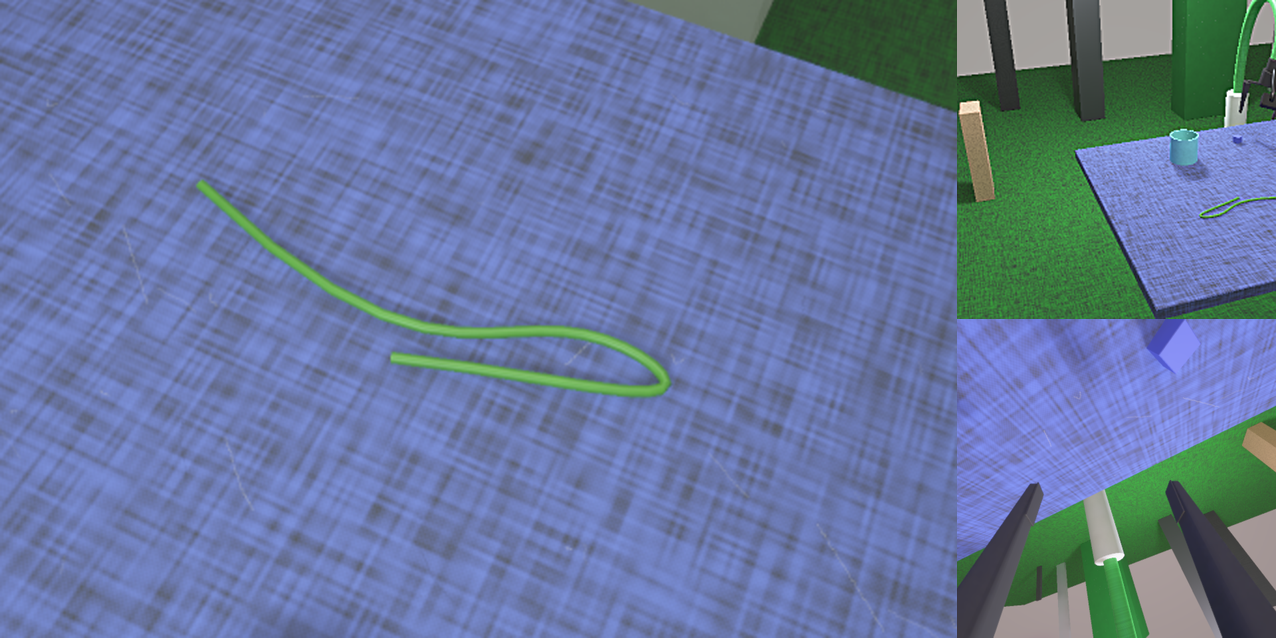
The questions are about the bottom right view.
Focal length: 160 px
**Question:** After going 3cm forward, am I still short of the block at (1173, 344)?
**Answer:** Yep.

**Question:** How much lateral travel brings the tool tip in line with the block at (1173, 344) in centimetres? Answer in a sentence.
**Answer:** Measured sideways from the fingers, the position of the block at (1173, 344) is 4.7cm right.

